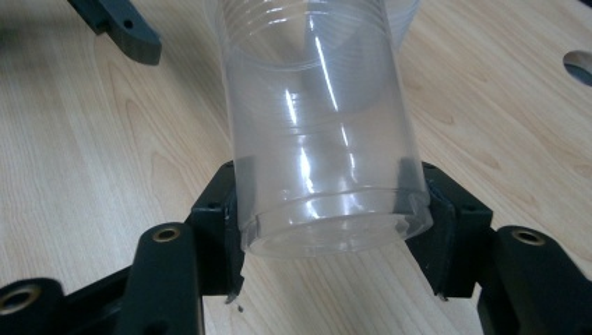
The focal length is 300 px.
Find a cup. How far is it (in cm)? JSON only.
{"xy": [331, 190], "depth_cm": 6.5}
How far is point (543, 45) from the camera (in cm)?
30.8
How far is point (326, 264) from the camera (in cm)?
19.9
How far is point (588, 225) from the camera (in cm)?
22.1
